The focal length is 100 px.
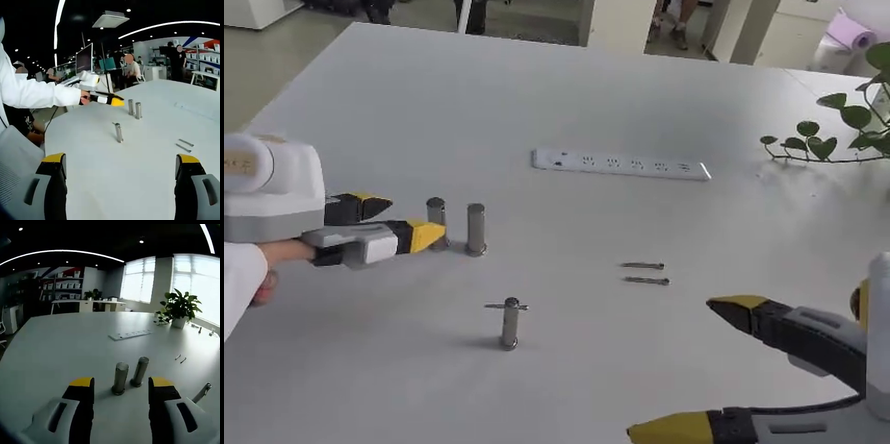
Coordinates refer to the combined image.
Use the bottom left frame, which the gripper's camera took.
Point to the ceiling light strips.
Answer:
[58,250]

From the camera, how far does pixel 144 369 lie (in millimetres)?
158

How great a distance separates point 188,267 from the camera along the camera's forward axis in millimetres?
1476

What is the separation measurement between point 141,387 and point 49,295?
17.528 ft

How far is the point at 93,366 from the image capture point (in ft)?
0.737

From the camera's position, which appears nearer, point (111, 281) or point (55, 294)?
point (55, 294)

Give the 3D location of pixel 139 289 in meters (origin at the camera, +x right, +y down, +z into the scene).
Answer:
(1.061, -1.692, 3.263)

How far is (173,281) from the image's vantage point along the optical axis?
203.7cm

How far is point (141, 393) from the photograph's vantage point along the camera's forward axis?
0.155 metres

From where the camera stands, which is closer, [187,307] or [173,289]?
[187,307]

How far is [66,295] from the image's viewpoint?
14.501ft

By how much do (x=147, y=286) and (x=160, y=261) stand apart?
104.5 cm

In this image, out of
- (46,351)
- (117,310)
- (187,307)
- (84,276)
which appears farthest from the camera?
(84,276)

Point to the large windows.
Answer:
(200, 288)

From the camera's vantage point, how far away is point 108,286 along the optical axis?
494.6 cm

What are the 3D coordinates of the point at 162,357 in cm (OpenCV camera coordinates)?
(17.1, 7.8, 27.9)

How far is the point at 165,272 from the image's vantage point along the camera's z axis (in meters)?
2.098

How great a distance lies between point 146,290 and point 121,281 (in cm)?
157.5

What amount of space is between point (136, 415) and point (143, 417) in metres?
0.013
